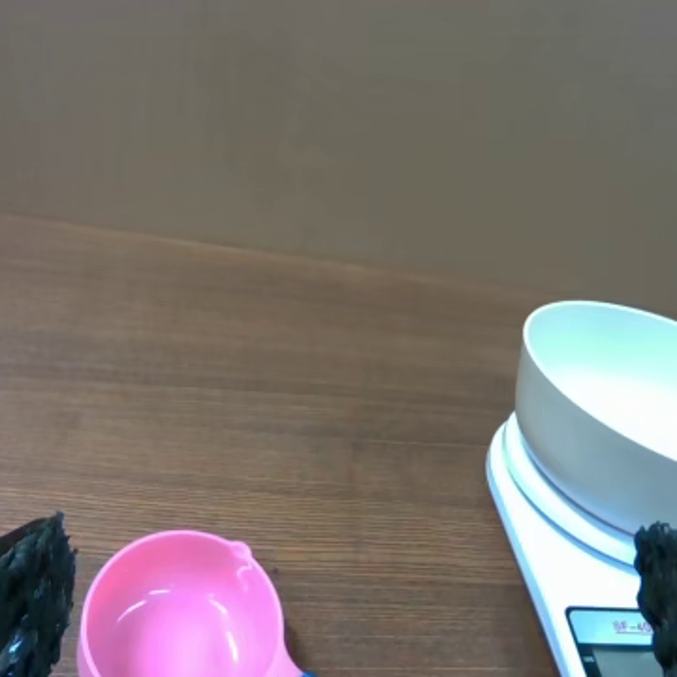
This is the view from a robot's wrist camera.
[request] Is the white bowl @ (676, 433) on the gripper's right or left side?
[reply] right
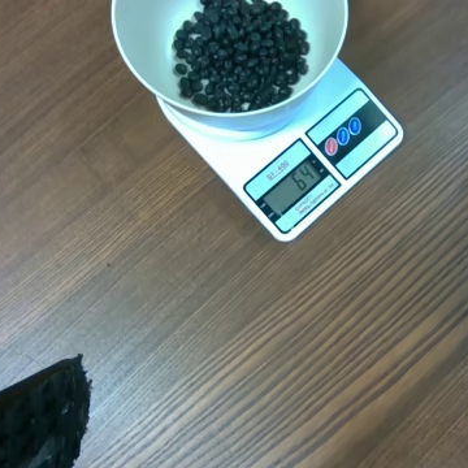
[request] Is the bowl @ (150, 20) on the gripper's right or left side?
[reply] left
